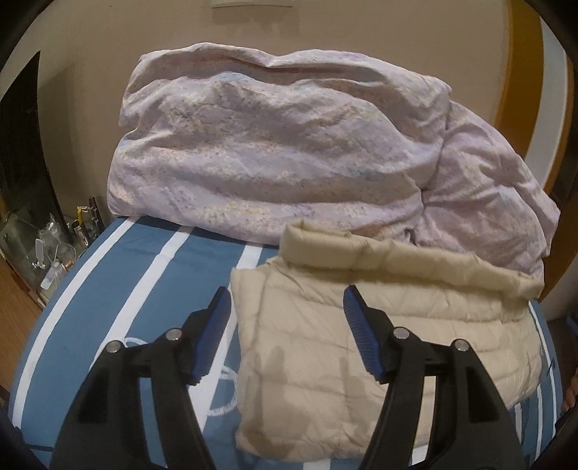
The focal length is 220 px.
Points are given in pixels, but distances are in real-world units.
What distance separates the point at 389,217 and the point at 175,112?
1.301 ft

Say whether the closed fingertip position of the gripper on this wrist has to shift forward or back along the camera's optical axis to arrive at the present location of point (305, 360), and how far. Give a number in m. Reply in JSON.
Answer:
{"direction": "forward", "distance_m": 0.049}

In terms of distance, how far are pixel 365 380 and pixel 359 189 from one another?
26.8cm

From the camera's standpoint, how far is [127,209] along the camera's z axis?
35.0 cm

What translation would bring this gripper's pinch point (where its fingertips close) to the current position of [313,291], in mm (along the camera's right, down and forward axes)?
(28, 26, 108)

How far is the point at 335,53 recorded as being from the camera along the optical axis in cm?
25.3

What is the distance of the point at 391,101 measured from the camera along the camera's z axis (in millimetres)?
273

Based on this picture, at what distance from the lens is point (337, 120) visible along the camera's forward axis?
0.287 metres

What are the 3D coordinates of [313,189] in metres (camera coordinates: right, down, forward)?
(0.039, -0.071, 0.335)

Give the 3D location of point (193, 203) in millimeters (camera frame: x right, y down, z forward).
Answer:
(-155, -54, 342)

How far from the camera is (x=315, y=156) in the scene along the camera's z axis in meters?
0.315

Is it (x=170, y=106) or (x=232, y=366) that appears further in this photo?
(x=170, y=106)

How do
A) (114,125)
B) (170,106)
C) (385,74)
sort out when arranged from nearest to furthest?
(385,74) → (170,106) → (114,125)

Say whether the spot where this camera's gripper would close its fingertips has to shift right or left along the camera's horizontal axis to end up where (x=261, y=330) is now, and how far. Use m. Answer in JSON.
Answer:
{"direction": "left", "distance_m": 0.025}

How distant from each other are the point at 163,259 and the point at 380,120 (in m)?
0.403

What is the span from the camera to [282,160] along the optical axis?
321mm

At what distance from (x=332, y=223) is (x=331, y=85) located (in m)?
0.217

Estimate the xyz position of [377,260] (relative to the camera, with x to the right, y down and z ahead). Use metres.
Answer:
(0.100, 0.027, 0.233)

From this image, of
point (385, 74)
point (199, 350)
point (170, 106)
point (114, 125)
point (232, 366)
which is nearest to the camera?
point (199, 350)

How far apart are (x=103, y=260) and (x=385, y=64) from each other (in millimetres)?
570

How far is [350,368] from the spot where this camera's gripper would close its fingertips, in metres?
0.116

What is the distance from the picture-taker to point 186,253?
0.330 meters

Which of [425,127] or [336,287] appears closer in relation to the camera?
[336,287]

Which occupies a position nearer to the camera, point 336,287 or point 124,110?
point 336,287

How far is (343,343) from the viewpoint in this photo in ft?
0.649

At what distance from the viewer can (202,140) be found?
0.318 m

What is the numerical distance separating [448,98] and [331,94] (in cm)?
25.2
